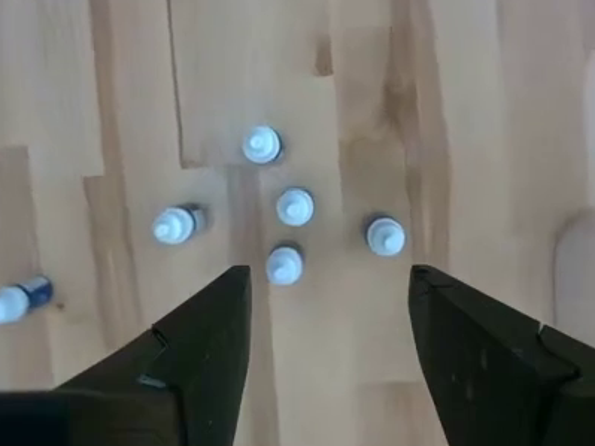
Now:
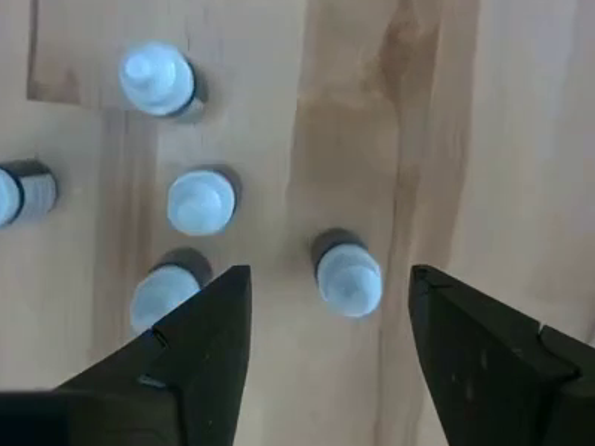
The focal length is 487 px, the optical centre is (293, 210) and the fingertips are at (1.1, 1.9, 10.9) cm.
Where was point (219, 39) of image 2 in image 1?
[286, 112]
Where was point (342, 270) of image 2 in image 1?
[380, 229]
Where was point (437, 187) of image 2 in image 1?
[433, 175]
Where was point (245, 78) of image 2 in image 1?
[304, 132]
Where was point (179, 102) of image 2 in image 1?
[275, 154]
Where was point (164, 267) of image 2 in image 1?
[279, 248]
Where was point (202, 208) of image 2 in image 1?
[298, 209]
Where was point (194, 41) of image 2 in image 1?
[272, 116]
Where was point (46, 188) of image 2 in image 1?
[201, 216]
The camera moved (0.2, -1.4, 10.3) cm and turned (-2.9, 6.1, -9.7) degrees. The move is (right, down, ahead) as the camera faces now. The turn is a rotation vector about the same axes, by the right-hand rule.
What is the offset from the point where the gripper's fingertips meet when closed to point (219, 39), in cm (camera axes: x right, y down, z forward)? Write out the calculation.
Same point in image 1: (286, 112)
Lens distortion: small
Corrected for the turn = (286, 112) rotated by (2.9, -6.1, 9.7) degrees = (253, 81)
Shift in y = 81 - 39 = 42 px
Pixels from centre = 81 - 210 = -129 px
Depth = (focal length * move down - pixels from centre * move ahead) / shift = (487 * (-1.4) - (-129) * 10.3) / 42 = (-681.8 - (-1328.7)) / 42 = 646.9 / 42 = 15.4 cm
Right of the camera = (x - centre x) * depth / focal length = (219 - 293) * 15.4 / 487 = -2.3 cm
Down from the camera = (y - centre y) * depth / focal length = (39 - 210) * 15.4 / 487 = -5.4 cm
Offset = (right, down, depth) - fingertips = (-2.3, -5.4, 15.4) - (1.1, 1.9, 10.9) = (-3.4, -7.3, 4.5) cm
Between the fingers? no
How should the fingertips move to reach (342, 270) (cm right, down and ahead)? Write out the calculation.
Same point in image 1: (380, 229)
Lens distortion: small
Corrected for the turn = (380, 229) rotated by (2.9, -6.1, 9.7) degrees = (325, 214)
Shift in y = 214 - 270 = -56 px
Pixels from centre = 214 - 210 = 4 px
Depth = (focal length * move down - pixels from centre * move ahead) / shift = (487 * (-1.4) - 4 * 10.3) / (-56) = (-681.8 - 41.2) / (-56) = -723 / (-56) = 12.9 cm
Right of the camera = (x - centre x) * depth / focal length = (342 - 293) * 12.9 / 487 = 1.3 cm
Down from the camera = (y - centre y) * depth / focal length = (270 - 210) * 12.9 / 487 = 1.6 cm
Offset = (right, down, depth) - fingertips = (1.3, 1.6, 12.9) - (1.1, 1.9, 10.9) = (0.2, -0.3, 2.0) cm
Between the fingers? no
